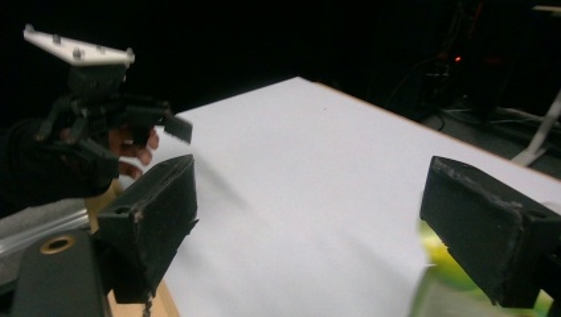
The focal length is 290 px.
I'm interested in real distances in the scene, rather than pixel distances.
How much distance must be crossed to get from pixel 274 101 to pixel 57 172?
0.45m

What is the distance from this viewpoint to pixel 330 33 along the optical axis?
1402 millimetres

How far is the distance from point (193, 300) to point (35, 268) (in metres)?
0.27

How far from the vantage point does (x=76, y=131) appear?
0.26 meters

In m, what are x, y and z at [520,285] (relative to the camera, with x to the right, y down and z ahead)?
(0.055, 0.029, 0.065)

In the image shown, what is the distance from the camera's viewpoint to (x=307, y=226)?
0.36 meters

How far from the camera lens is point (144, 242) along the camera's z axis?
65mm

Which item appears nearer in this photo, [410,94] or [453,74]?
[410,94]

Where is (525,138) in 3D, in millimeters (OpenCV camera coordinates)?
(1451, -125, 1676)

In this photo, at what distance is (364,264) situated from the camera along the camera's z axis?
1.021 feet

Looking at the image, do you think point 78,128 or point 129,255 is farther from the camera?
point 78,128

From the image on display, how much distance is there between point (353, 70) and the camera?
5.473 feet

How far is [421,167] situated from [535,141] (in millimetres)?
1486

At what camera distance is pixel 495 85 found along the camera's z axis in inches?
73.36

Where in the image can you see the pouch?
[450,291]

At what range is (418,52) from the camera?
5.016 feet

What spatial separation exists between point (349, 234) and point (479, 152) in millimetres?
293

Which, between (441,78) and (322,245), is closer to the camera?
(322,245)
